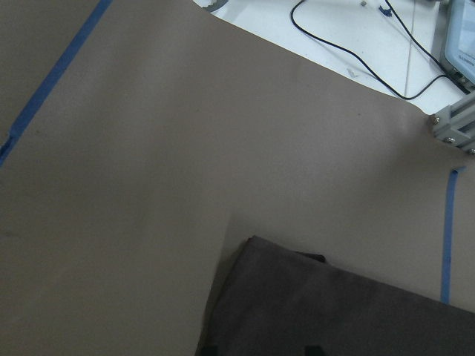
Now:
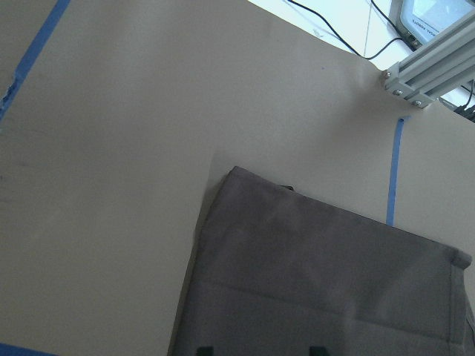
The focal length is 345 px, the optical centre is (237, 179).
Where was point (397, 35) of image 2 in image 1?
[441, 73]
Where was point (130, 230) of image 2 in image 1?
[126, 313]
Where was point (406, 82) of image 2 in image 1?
[459, 129]
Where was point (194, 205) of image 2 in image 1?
[205, 281]
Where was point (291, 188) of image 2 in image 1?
[322, 258]
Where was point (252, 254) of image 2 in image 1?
[274, 343]
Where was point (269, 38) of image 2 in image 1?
[296, 83]
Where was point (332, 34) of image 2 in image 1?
[368, 73]
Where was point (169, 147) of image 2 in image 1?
[178, 210]
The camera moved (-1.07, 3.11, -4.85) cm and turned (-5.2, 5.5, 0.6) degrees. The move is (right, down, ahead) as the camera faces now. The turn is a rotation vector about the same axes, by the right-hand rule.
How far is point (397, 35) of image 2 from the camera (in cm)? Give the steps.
In image 1: (441, 73)
Lens distortion: small
Without the rotation = (441, 73) rotated by (5.2, -5.5, -0.6) degrees = (403, 42)
Disparity in y = 42 - 35 = 7 px, too small to triangulate
Depth by eye ≈ 65.9 cm
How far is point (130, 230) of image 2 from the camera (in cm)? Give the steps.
In image 1: (126, 313)
Lens distortion: small
Without the rotation = (126, 313) rotated by (5.2, -5.5, -0.6) degrees = (94, 283)
Disparity in y = 283 - 230 = 53 px
Pixels from centre = 283 - 179 = 104 px
Depth = (focal length · move down - pixels from centre · move ahead) / disparity = (345 · 3.11 - 104 · (-4.85)) / 53 = (1072.95 - (-504.4)) / 53 = 1577.35 / 53 = 29.8 cm
